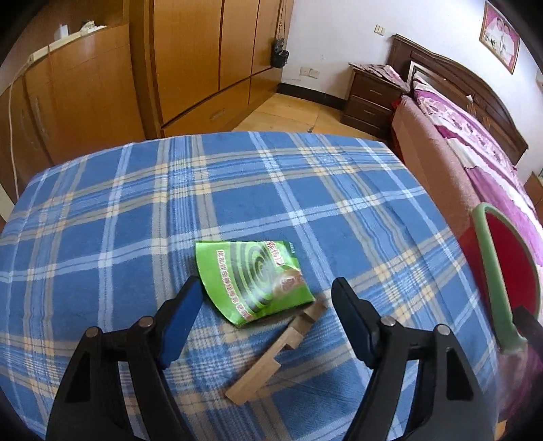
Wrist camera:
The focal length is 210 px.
Please determine how far apart the nightstand at (370, 98) and the blue plaid table cover at (136, 210) are. Measure in cm. A rough figure will do. Return JSON.
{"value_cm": 175}
Pick the farther one: the point at (253, 88) or the blue plaid table cover at (136, 210). Return JSON.
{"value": "point at (253, 88)"}
Work out how far the point at (209, 229) is from the camera's viewpoint. Measure in cm. A rough figure will do. Return JSON.
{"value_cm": 14}
The green printed packet at (253, 280) and the nightstand at (370, 98): which of them is farther from the lens? Return JSON.
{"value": "nightstand"}
Checking: how far is the green printed packet at (253, 280) from the point at (209, 229)? Measure in cm. A rough figure will do. Return JSON.
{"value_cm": 5}
